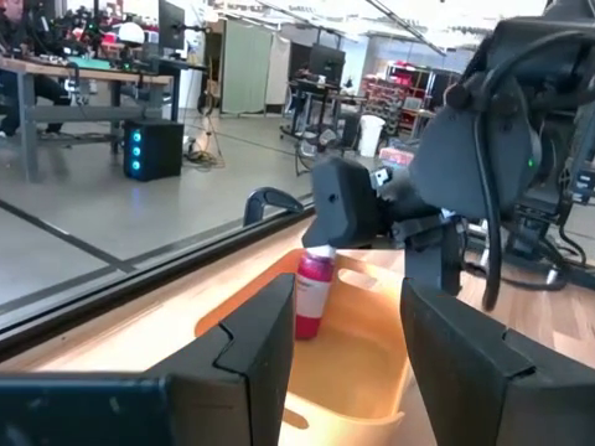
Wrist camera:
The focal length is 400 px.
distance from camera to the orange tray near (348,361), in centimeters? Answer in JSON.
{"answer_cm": 38.1}

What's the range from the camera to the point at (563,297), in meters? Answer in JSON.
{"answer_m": 0.582}

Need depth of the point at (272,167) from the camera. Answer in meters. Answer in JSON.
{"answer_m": 4.425}

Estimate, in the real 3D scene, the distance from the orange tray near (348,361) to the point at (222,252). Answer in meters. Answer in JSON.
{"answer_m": 0.249}

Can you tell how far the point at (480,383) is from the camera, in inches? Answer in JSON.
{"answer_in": 2.6}

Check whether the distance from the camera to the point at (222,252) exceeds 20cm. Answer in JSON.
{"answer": true}

